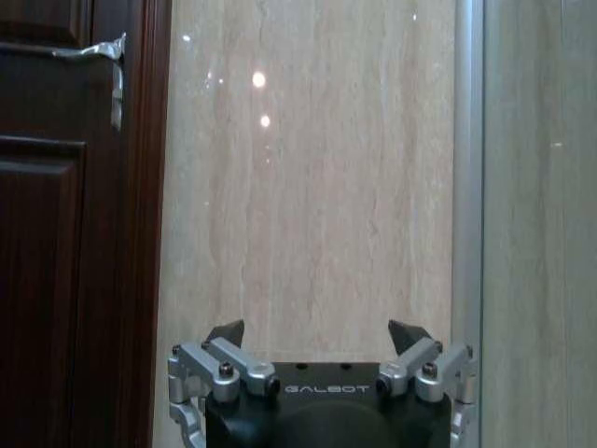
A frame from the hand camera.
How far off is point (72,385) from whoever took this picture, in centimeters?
56.5 cm.
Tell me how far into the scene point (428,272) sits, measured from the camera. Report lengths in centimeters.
52.3 cm.
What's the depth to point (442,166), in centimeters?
53.4 cm.
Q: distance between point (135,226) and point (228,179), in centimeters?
15.2 cm.
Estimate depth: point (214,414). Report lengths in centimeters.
11.9 cm.
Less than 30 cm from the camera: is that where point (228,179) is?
No.
